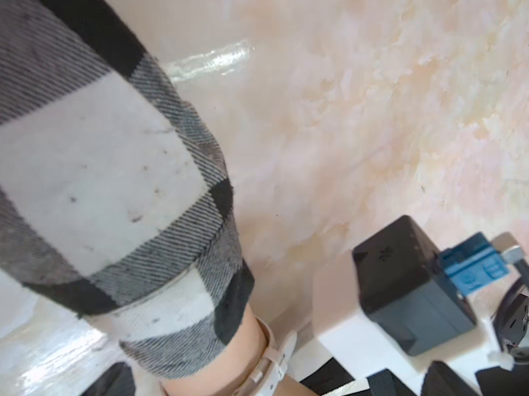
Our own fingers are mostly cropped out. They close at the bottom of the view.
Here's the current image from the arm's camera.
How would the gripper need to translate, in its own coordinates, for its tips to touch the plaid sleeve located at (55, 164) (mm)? It needs 50 mm left, 59 mm up and 6 mm forward.
